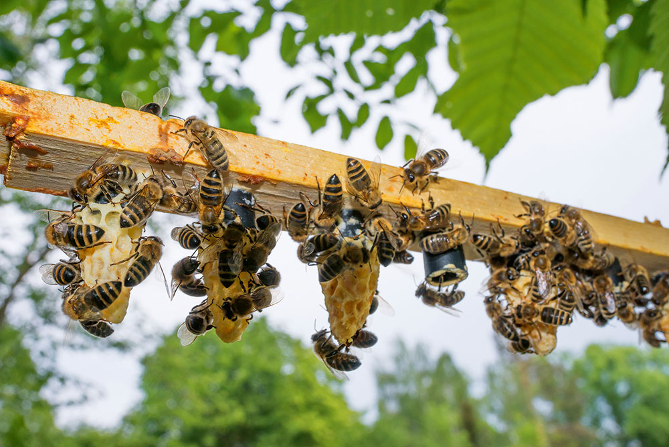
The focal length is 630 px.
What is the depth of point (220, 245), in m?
0.123
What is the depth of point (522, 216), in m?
0.159
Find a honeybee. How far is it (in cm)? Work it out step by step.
Position in the image: (102, 180)
Edges: (69, 196), (130, 167)
Span in the image = √((130 - 69)² + (196 - 167)²) = 68 px
Physical span ≈ 1.3 cm
Depth = focal length × physical span / span in the image = 630 × 1.3 / 68 = 12.0 cm
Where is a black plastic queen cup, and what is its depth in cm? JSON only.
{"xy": [445, 267], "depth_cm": 14.8}
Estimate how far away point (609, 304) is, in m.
0.170
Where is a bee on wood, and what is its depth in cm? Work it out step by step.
Position in the image: (212, 200)
Edges: (207, 232), (216, 169)
Span in the image = √((216 - 207)² + (232 - 169)²) = 64 px
Physical span ≈ 1.2 cm
Depth = focal length × physical span / span in the image = 630 × 1.2 / 64 = 11.8 cm
